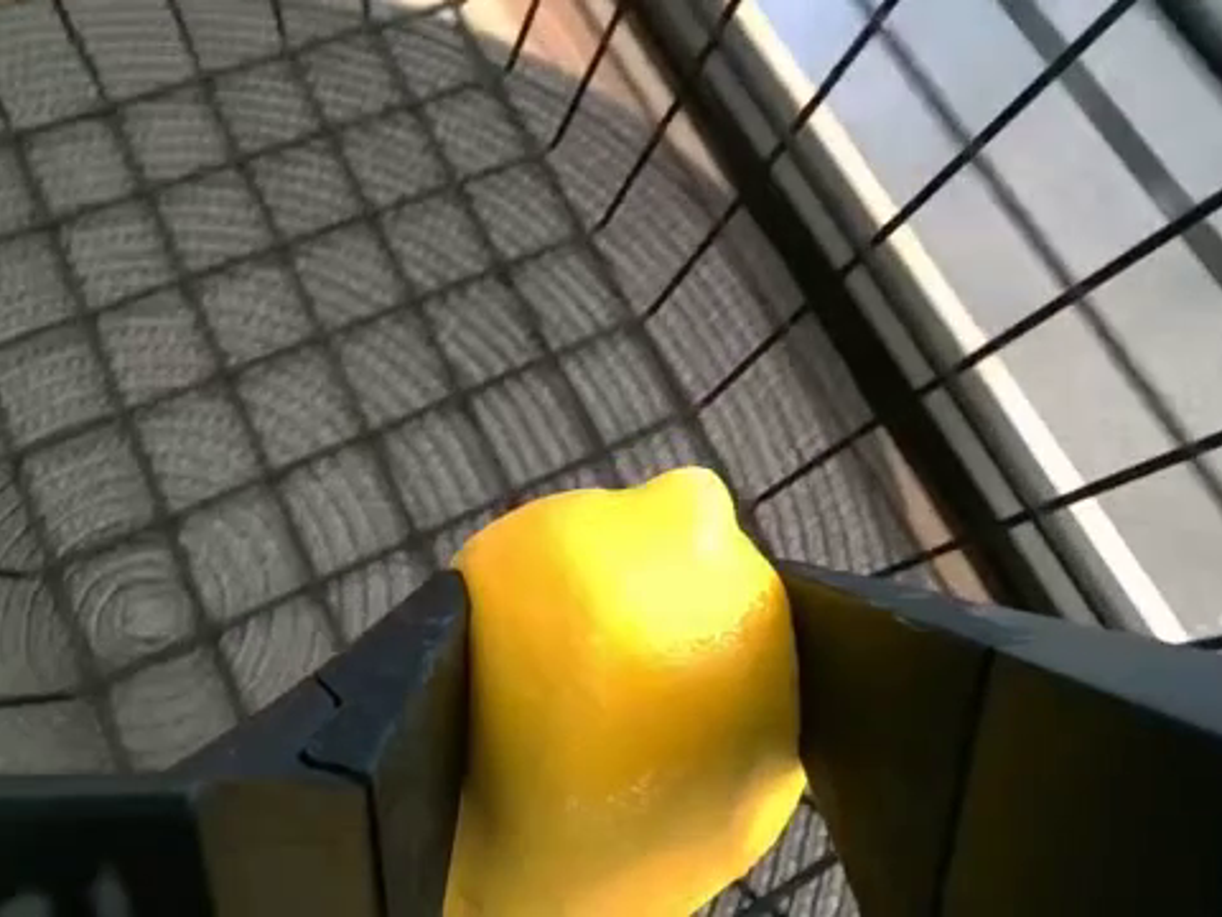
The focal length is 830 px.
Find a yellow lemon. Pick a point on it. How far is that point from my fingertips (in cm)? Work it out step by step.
Where the fingertips would meet: pixel (620, 601), depth ≈ 10.9 cm
Yellow lemon: pixel (635, 780), depth ≈ 8.7 cm
Forward = object depth − fingertip depth = 8.7 − 10.9 = -2.2 cm
Right of the fingertips ≈ -0.1 cm
Down from the fingertips ≈ 1.5 cm
Straight-line distance = √(forward² + right² + down²) = √((-2.2)² + (-0.1)² + 1.5²) = 2.7 cm
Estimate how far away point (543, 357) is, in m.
0.216
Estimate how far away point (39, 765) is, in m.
0.174
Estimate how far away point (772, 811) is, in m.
0.097
